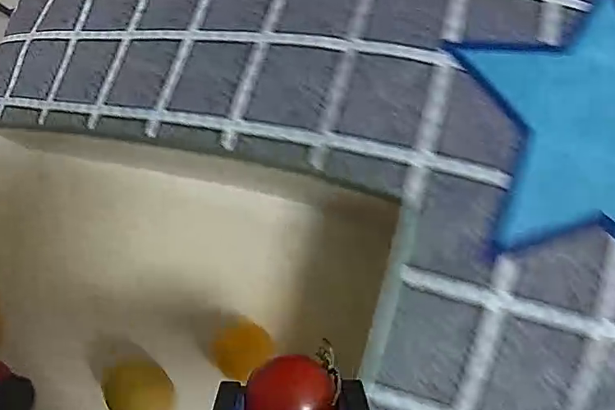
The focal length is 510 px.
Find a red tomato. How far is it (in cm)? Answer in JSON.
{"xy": [288, 393], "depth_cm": 11.1}
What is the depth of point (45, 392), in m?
0.216
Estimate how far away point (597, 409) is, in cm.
14.9
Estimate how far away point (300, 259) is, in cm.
18.7
